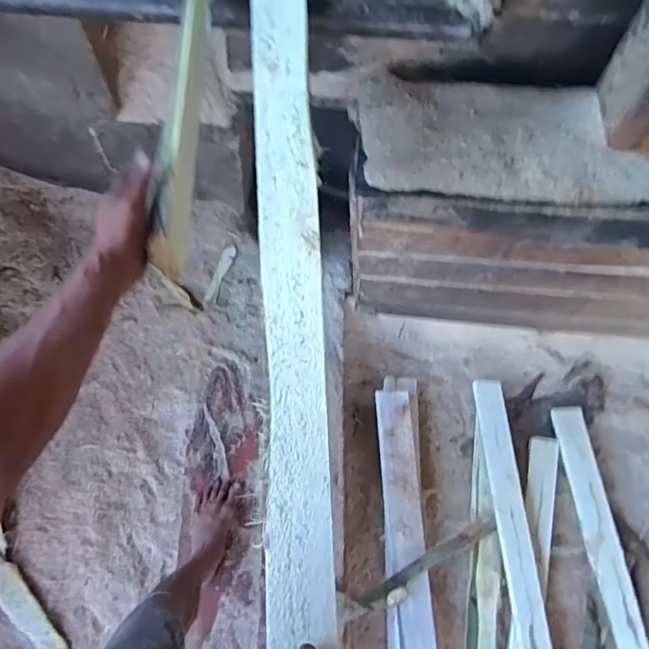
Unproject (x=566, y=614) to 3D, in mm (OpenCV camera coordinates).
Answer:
(643, 778, 1392)

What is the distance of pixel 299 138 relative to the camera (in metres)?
0.650

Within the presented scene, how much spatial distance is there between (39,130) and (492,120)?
3.151 ft

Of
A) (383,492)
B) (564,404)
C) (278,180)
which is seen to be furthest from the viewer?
(564,404)

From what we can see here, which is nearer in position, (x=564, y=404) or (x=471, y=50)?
(x=471, y=50)

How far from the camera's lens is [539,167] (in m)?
0.920

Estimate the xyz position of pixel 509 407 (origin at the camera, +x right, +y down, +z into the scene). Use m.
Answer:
(0.556, 0.254, 1.581)

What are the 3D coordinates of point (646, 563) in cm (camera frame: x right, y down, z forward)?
(87.6, 65.6, 144.1)

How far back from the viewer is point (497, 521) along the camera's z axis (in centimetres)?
139.9

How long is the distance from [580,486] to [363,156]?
113.3 cm

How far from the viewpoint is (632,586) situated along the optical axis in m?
1.369

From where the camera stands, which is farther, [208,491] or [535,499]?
[535,499]

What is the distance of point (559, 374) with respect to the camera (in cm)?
158.6

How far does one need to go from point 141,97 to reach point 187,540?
1033mm

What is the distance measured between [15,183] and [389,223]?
38.76 inches

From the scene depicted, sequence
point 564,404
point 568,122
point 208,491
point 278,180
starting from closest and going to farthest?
1. point 278,180
2. point 568,122
3. point 208,491
4. point 564,404

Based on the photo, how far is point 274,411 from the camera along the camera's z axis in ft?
1.843

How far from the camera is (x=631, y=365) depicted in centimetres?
162.0

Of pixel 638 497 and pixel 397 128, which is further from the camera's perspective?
pixel 638 497

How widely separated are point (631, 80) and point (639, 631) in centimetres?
130.0

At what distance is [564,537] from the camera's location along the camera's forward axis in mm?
1460

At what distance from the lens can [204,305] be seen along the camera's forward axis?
138.3 centimetres

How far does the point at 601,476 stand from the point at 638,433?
193 millimetres
